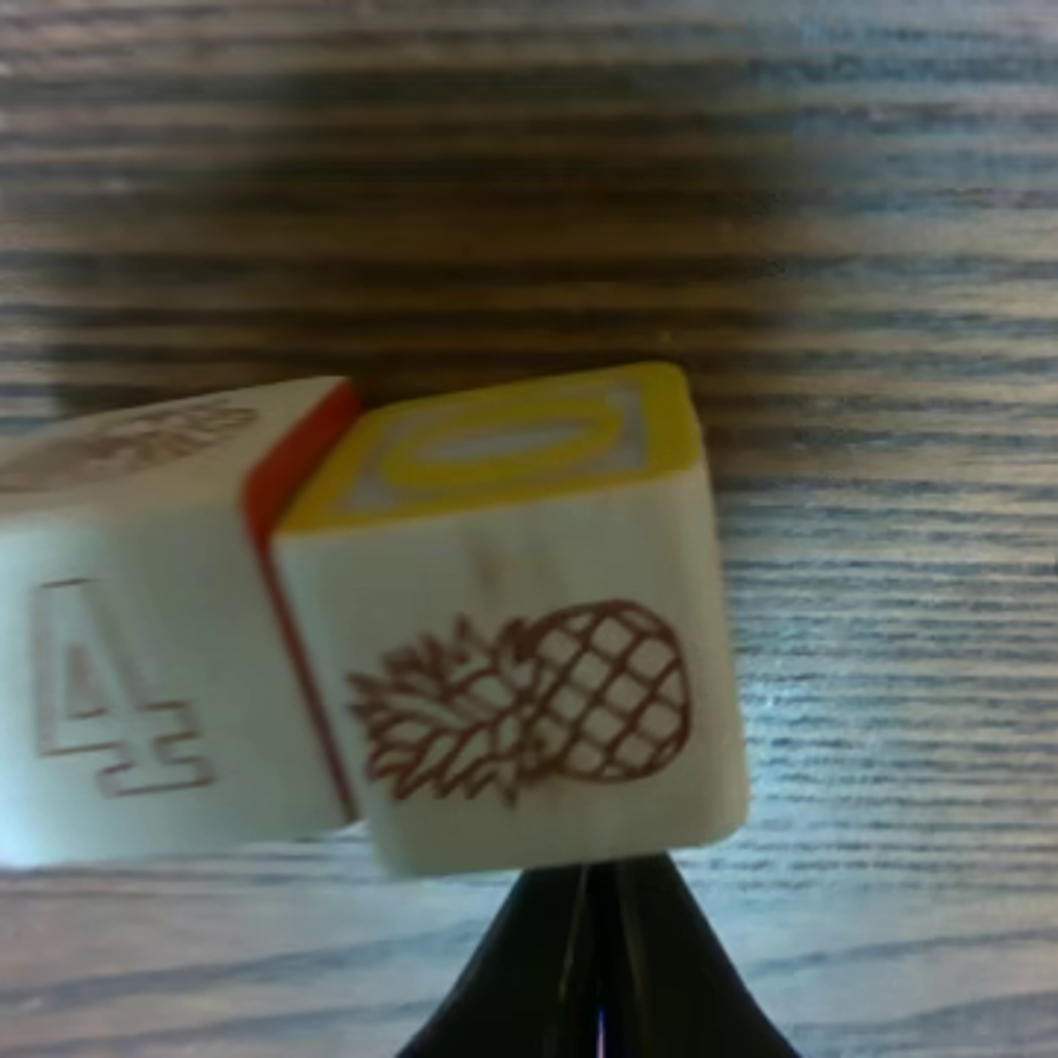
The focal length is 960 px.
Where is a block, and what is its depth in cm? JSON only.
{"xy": [498, 530], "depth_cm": 6.1}
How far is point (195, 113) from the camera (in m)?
0.080
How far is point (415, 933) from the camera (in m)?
0.116
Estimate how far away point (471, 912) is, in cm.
11.5
